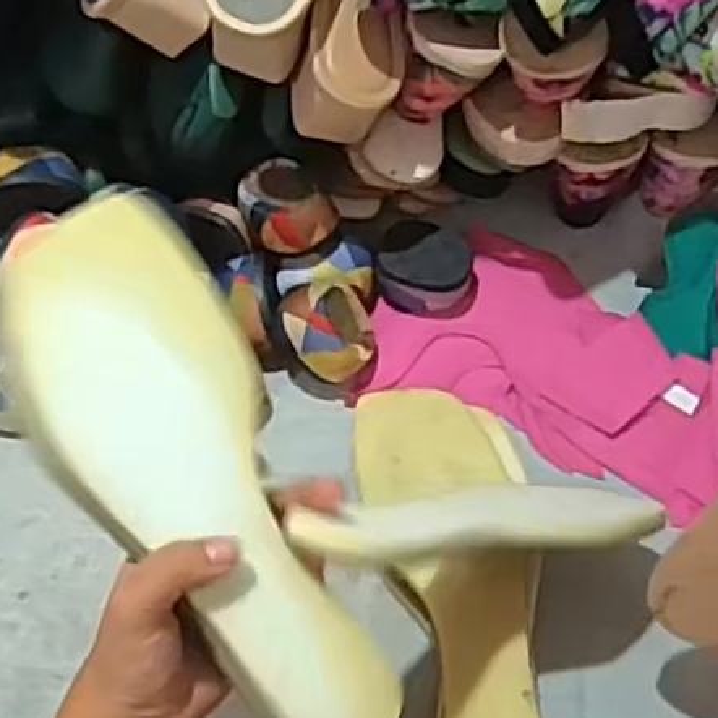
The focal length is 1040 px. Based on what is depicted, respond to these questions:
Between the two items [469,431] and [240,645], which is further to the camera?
[469,431]

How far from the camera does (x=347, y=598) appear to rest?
590 mm

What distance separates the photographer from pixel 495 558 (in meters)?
0.551

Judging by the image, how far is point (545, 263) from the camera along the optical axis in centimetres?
69.3

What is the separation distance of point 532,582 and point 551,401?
5.18 inches

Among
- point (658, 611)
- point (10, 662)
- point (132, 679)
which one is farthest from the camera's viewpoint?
point (10, 662)

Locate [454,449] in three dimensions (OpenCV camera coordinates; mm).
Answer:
(55, 53, 595)

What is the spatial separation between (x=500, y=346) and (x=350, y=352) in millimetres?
99

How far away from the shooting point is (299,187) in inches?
25.59

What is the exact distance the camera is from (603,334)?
656mm

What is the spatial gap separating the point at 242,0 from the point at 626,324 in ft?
0.998

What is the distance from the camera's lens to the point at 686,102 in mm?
598

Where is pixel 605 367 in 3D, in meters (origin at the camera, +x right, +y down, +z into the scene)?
(0.155, 0.005, 0.648)

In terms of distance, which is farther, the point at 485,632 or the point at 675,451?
the point at 675,451

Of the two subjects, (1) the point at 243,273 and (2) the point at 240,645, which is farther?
(1) the point at 243,273

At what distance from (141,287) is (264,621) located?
139 mm

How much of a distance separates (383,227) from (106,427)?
0.345 m

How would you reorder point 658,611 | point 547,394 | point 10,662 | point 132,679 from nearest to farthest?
point 132,679 < point 658,611 < point 10,662 < point 547,394

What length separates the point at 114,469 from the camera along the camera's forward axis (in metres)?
0.397

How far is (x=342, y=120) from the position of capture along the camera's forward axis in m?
0.605

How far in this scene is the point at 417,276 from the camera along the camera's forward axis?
66.0 centimetres

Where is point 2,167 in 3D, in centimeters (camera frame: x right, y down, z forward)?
(-21.4, -11.4, 63.8)
